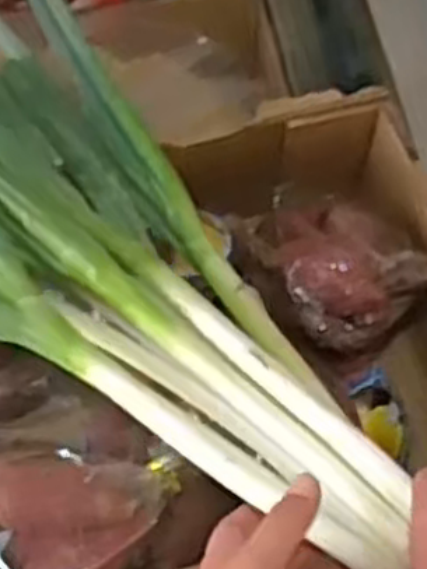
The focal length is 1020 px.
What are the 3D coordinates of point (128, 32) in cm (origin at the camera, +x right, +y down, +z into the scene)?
(-9.2, -26.5, 113.1)

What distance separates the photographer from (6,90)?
0.761 metres

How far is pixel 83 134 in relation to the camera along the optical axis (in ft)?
2.396

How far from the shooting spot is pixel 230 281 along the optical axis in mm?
667

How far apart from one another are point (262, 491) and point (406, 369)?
1.022ft

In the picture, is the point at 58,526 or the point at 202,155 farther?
the point at 202,155

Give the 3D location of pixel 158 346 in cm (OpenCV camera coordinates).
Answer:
(-3.2, 3.6, 60.4)

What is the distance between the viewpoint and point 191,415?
0.580m

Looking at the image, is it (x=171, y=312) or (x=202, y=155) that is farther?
(x=202, y=155)

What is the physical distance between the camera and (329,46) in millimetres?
1146

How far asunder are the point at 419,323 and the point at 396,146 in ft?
0.437

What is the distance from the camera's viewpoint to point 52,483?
0.579 m

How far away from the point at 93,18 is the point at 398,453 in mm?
611

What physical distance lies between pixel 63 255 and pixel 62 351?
6.2cm

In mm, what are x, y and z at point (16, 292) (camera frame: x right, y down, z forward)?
(-118, 5, 612)

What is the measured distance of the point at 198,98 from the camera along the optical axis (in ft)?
3.638

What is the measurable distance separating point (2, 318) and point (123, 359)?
80 mm

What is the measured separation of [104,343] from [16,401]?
7.03 inches

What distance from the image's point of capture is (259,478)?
1.821 feet

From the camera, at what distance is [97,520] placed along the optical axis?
0.579 m
